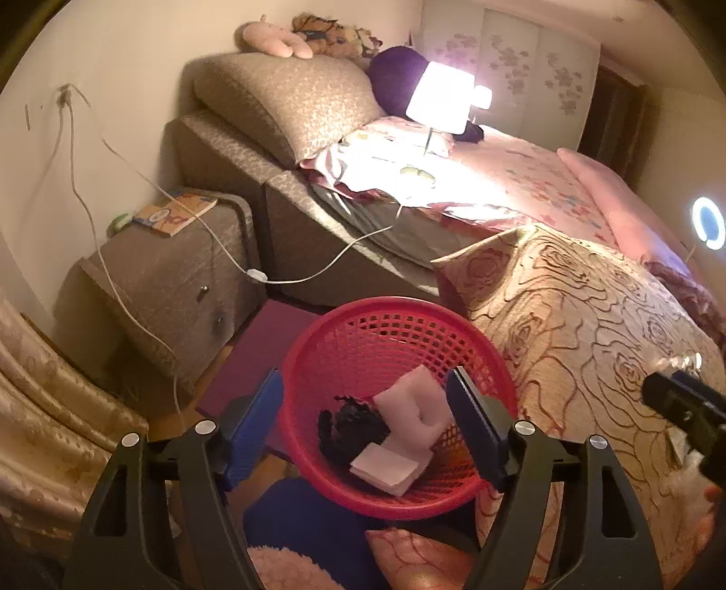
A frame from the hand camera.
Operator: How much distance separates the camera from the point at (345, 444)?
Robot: Approx. 278mm.
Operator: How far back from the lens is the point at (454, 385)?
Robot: Approx. 105mm.
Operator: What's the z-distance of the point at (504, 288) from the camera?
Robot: Approx. 313mm.
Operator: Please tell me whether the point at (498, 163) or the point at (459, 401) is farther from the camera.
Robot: The point at (498, 163).
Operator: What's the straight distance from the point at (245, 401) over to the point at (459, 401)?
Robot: Approx. 79mm.
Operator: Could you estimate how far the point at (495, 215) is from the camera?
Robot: Approx. 650mm.
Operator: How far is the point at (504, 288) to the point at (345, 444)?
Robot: Approx. 260mm.
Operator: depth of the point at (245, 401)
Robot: Approx. 87mm.
